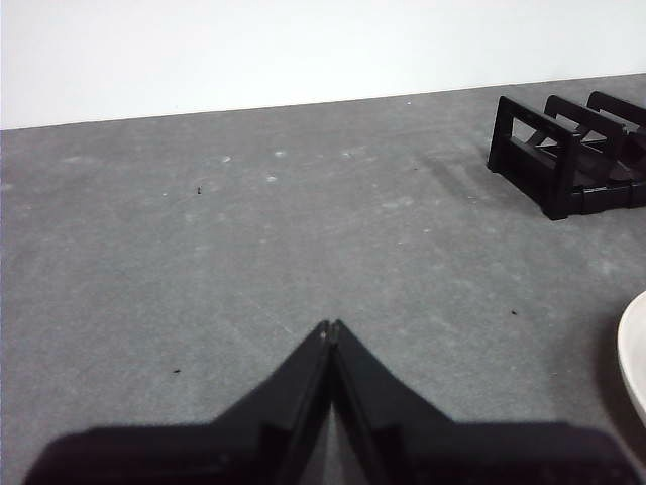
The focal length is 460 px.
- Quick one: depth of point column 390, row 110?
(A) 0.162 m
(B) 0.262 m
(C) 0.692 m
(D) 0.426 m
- C
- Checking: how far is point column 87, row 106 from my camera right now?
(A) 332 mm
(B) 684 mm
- B
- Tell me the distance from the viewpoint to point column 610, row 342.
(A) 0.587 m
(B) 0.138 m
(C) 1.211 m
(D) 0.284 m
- D
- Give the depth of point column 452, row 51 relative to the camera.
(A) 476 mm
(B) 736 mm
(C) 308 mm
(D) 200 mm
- B
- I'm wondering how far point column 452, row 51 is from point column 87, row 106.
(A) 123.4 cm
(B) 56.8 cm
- B
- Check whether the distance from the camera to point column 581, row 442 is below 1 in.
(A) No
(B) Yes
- A
